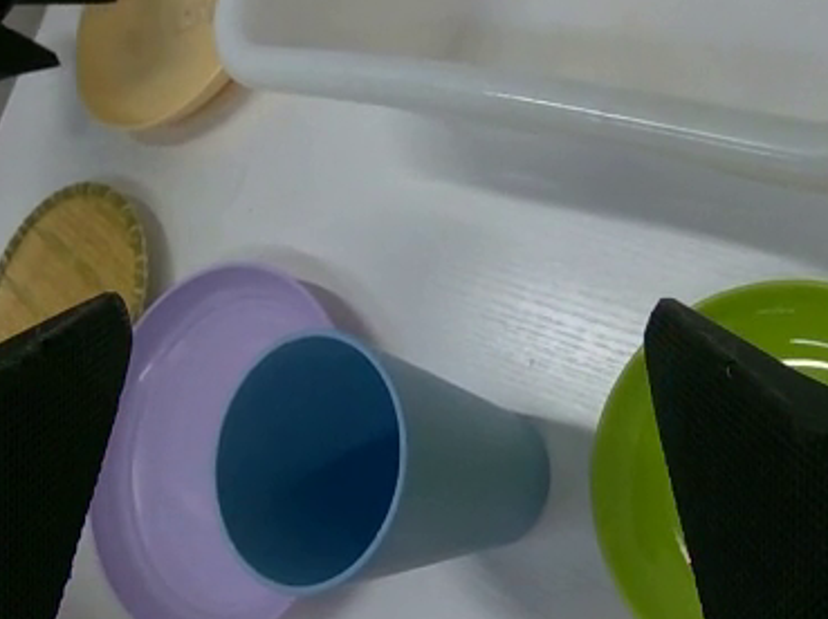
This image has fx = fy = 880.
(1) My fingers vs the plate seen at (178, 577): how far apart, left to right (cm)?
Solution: left by 12.6 centimeters
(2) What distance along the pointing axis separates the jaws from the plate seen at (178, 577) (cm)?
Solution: 6.9 centimeters
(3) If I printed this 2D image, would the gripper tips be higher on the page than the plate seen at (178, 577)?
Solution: yes
